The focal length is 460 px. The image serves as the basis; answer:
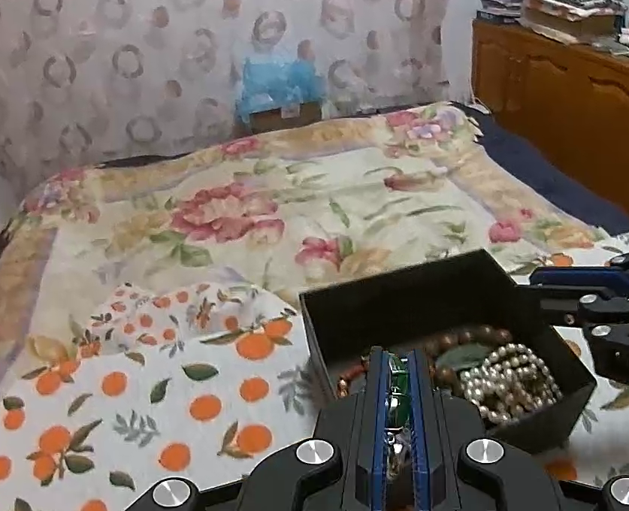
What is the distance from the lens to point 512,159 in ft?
3.785

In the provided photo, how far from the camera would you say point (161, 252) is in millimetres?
966

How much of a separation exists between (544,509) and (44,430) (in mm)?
329

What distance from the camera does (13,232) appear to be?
1.059m

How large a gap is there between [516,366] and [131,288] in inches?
30.14

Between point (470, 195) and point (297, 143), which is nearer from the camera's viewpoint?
point (470, 195)

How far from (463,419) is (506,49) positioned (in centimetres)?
213.8

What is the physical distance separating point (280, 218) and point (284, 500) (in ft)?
3.157

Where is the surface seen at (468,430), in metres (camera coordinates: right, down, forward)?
(0.031, 0.037, 0.087)

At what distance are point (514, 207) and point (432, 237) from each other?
0.763ft

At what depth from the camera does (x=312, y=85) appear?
1923 mm

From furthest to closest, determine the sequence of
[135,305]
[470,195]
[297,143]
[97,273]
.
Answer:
[297,143], [470,195], [97,273], [135,305]

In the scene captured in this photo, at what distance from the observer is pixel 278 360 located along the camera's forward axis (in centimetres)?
31.2

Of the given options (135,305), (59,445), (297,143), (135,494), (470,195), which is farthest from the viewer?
(297,143)

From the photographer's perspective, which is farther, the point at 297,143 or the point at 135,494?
the point at 297,143

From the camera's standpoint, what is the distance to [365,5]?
1839mm

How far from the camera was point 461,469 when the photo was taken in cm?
7.5

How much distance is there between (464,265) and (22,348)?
74.0 cm

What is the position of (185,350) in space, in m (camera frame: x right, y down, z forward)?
(-0.095, 0.068, 0.325)

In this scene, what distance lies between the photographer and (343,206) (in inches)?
40.77

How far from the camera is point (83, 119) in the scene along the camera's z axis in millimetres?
1821

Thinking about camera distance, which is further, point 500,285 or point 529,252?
point 529,252

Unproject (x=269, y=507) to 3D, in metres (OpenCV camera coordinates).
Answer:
(-0.009, 0.041, 0.068)
